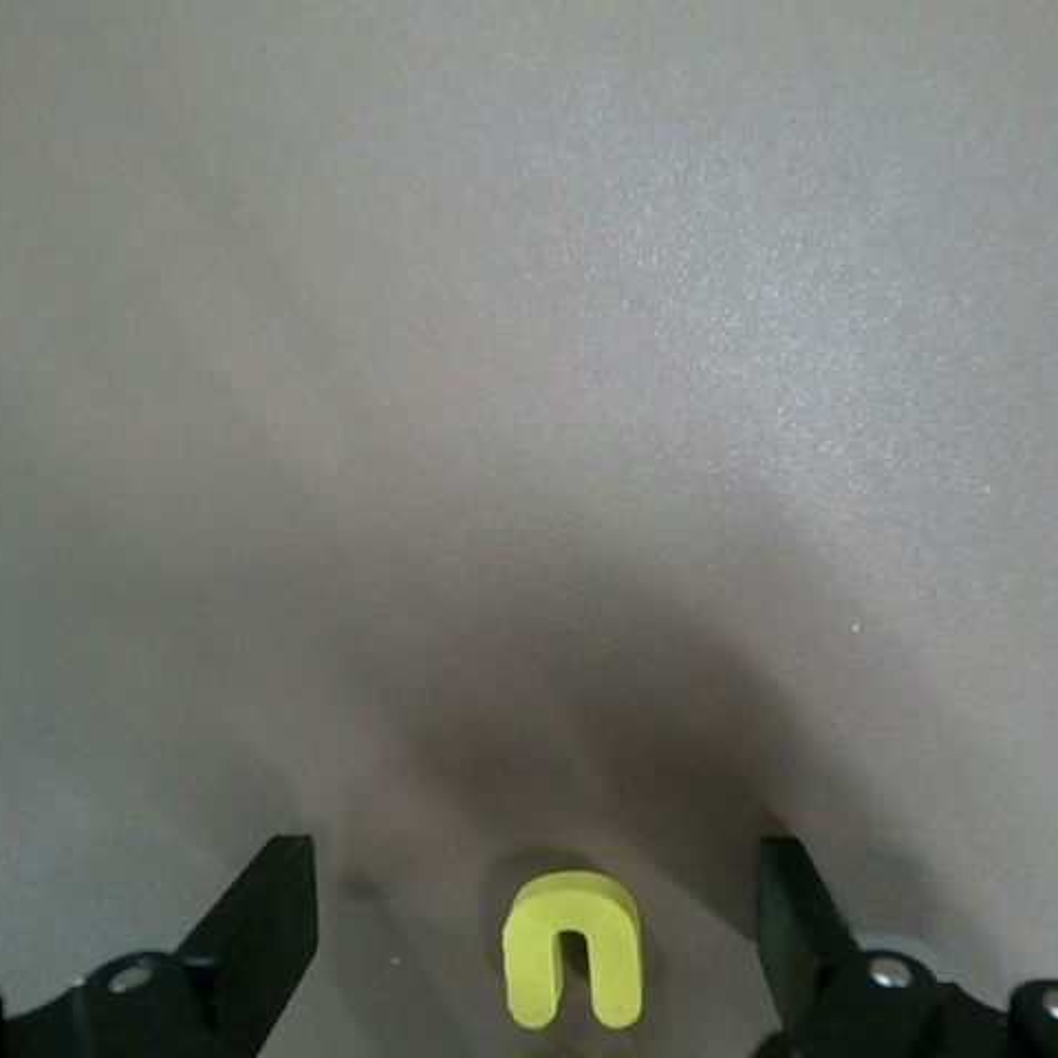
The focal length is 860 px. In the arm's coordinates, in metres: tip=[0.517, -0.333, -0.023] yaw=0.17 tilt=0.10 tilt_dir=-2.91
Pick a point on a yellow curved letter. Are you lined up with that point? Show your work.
Yellow curved letter: pixel (571, 902)
Where the gripper would land: (537, 861)
Offset right in the image ≈ 0.009 m
Offset up in the image ≈ 0.001 m
Image right, in the arm's axes = (cos(yaw), sin(yaw)) = (cos(0.17), sin(0.17)) = (0.986, 0.169)
Image up, in the arm's axes = (-sin(yaw), cos(yaw)) = (-0.169, 0.986)
Move = offset right × image right + offset up × image up = 0.009 × (0.986, 0.169) + 0.001 × (-0.169, 0.986) = (0.009, 0.003) m
New position = tip + move = (0.517, -0.333) + (0.009, 0.003) = (0.526, -0.330) m
Length of the move = √(0.009² + 0.003²) = 0.009 m
Lined up (within 0.02 m)? 0.009 < 0.02, so yes
